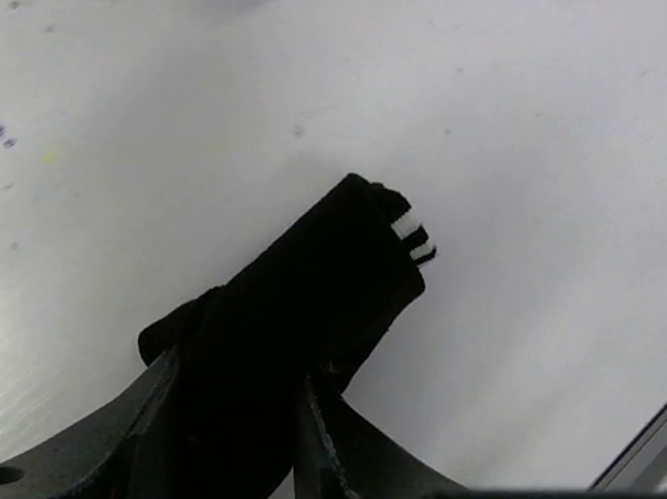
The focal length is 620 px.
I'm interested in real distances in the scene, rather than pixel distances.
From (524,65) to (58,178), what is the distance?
0.139 m

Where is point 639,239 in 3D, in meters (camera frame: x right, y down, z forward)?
(0.095, -0.003, 0.204)

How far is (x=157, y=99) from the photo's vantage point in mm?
157

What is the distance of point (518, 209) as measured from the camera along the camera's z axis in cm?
19.0

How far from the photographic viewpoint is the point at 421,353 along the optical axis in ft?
0.573

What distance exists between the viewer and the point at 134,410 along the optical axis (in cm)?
9.8

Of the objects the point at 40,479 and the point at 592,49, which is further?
the point at 592,49

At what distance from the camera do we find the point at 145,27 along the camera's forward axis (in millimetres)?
158

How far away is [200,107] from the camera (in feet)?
0.527

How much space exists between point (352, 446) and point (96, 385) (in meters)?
0.084

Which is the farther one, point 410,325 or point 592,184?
point 592,184

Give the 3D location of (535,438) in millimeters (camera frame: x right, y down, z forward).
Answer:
(59, 56, 184)

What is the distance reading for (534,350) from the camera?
0.187m

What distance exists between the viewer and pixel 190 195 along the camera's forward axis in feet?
0.516

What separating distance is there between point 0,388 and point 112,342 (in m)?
0.028

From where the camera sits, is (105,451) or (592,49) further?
(592,49)

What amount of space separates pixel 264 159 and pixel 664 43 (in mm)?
141

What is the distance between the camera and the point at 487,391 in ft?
0.591

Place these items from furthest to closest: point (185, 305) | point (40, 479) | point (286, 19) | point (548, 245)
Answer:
point (548, 245)
point (286, 19)
point (185, 305)
point (40, 479)

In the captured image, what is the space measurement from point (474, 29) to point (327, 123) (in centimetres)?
5.6

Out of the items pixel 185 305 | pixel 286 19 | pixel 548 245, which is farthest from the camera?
pixel 548 245

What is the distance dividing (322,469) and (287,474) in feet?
0.278

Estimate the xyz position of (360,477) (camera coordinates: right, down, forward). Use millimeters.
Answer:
(3, 28, 75)
